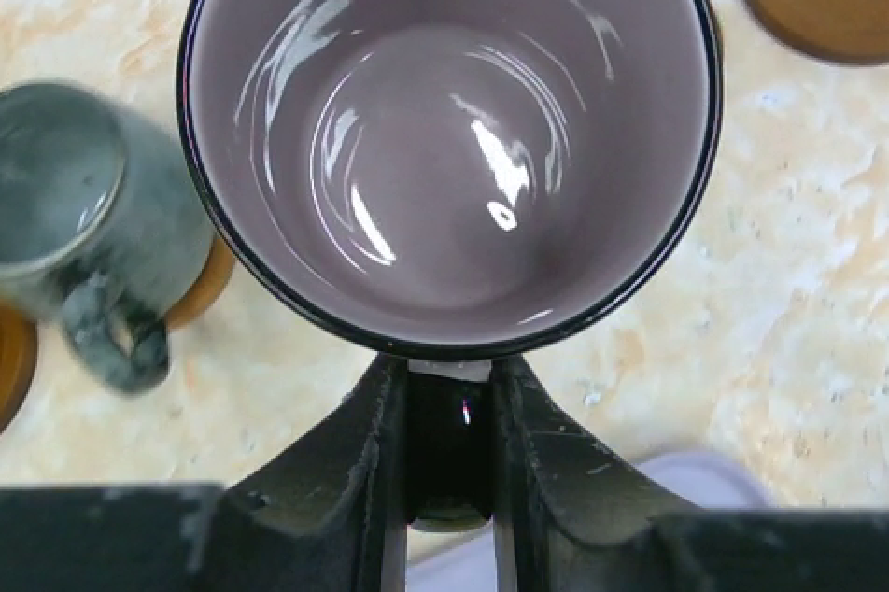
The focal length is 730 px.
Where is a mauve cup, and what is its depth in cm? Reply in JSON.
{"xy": [451, 73], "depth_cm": 15.2}
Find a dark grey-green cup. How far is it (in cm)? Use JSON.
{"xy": [60, 202], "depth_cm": 28.0}
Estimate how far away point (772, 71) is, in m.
0.347
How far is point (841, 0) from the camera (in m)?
0.345
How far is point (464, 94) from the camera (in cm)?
15.2
